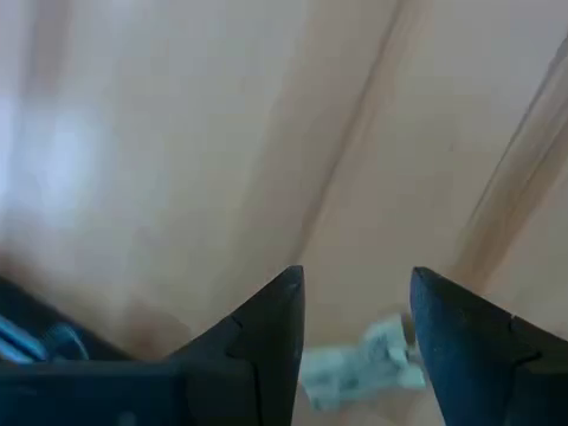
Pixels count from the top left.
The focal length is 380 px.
Can you estimate how far the spot at pixel (337, 117) is from the spot at pixel (566, 201)? Report lengths in cm. A rough figure will do.

About 9 cm

quick q: the spot at pixel (405, 69) farther from cam than the spot at pixel (72, 89)? Return a boolean.

False

What's the depth to the spot at pixel (337, 117)? Report lengths in cm. A rough figure will do.

About 14 cm

need distance the spot at pixel (521, 21) to the spot at pixel (346, 167)
Report lengths in cm. A rough figure will do.

About 8 cm

Which sits further from the lens, the spot at pixel (316, 237) or the spot at pixel (566, 201)?

The spot at pixel (316, 237)

Work out how far the spot at pixel (521, 21) is from the camera's viewpoint. Report lengths in cm. A rough figure will do.

About 12 cm

Tell me the distance from the viewpoint to the spot at pixel (346, 167). Report lengths in cm. A rough figure will do.

About 15 cm

